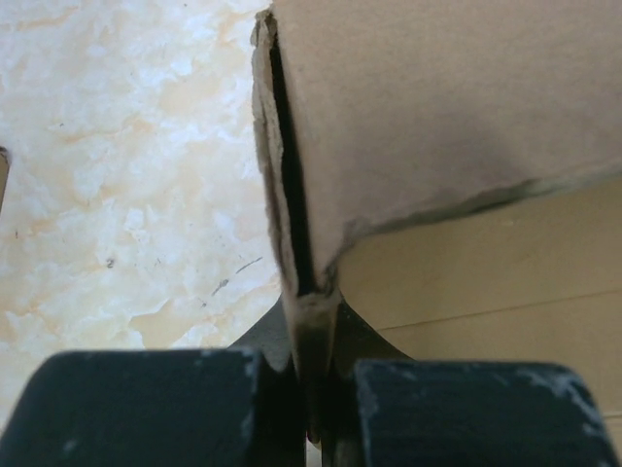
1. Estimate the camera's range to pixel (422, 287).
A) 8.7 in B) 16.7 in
A)
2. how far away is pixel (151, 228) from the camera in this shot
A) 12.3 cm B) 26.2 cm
B)
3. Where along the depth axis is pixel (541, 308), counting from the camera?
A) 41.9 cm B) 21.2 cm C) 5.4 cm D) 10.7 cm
B)
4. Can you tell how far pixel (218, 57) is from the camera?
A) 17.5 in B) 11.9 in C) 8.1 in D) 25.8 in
B)
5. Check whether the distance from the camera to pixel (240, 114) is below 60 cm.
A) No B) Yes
B)
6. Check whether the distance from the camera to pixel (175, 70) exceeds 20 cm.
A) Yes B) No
A)
